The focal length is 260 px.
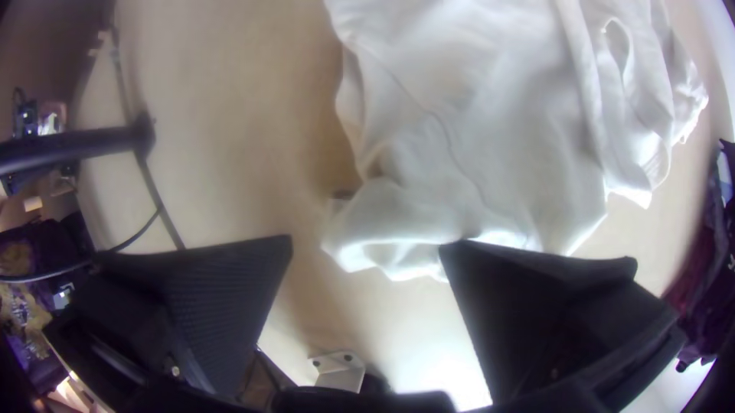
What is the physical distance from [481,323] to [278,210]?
0.516ft

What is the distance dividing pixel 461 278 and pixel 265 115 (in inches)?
6.39

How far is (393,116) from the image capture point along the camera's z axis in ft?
0.391

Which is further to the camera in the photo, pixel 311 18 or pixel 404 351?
pixel 404 351

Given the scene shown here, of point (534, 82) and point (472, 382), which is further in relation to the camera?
point (472, 382)

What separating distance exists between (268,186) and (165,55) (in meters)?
0.187

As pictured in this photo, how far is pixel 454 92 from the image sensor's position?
124mm

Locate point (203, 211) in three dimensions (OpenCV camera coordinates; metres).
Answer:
(-0.150, 0.033, 0.204)

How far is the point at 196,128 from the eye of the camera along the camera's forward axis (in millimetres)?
191

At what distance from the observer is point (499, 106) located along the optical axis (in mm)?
127

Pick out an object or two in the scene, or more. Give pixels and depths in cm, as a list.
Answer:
- shirt (490, 130): 12.1 cm

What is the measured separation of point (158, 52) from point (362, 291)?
31.1cm

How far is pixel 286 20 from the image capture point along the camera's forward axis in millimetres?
162

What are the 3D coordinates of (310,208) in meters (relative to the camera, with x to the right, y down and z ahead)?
(-0.041, 0.023, 0.182)

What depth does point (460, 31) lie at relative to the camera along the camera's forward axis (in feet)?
0.437

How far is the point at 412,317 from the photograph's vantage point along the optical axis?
183 mm

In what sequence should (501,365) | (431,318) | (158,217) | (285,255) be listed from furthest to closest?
(158,217), (431,318), (285,255), (501,365)

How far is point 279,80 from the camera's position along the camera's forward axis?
0.171m
